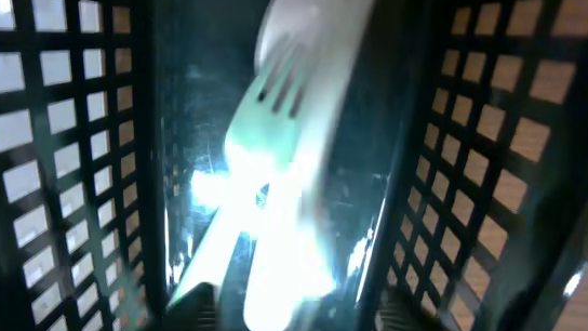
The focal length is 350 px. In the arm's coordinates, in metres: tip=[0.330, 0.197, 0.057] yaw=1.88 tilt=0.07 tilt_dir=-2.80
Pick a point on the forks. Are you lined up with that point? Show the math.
Forks: pixel (279, 195)
Where the gripper would land: (299, 226)
Gap right in the image ≈ -0.007 m
Gap up in the image ≈ 0.018 m
Image right, in the arm's axes = (cos(yaw), sin(yaw)) = (cos(1.88), sin(1.88)) = (-0.304, 0.953)
Image up, in the arm's axes = (-sin(yaw), cos(yaw)) = (-0.953, -0.304)
Move = gap right × image right + gap up × image up = -0.007 × (-0.304, 0.953) + 0.018 × (-0.953, -0.304) = (-0.015, -0.012) m
Target = tip + move = (0.330, 0.197) + (-0.015, -0.012) = (0.315, 0.185) m
Length of the move = √((-0.015)² + (-0.012)²) = 0.019 m
Lined up (within 0.02 m)? 0.019 < 0.02, so yes
